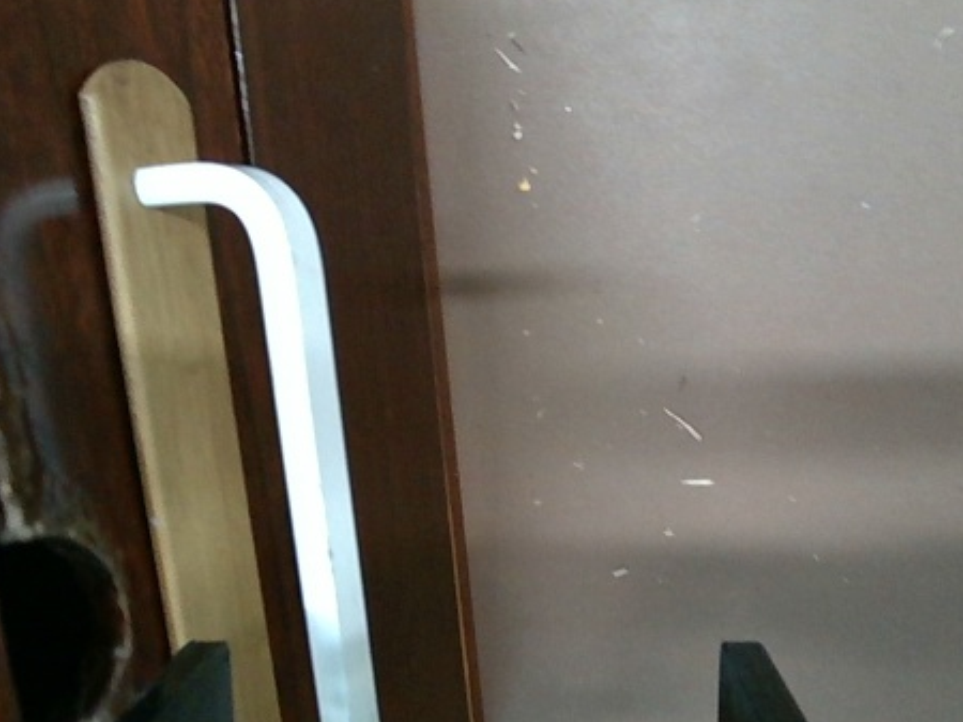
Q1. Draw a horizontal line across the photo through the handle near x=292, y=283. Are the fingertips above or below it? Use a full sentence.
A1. In the photo, the fingertips are below the handle near x=292, y=283.

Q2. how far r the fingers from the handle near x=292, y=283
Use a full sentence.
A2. The handle near x=292, y=283 lies roughly 84 millimetres from the fingertips.

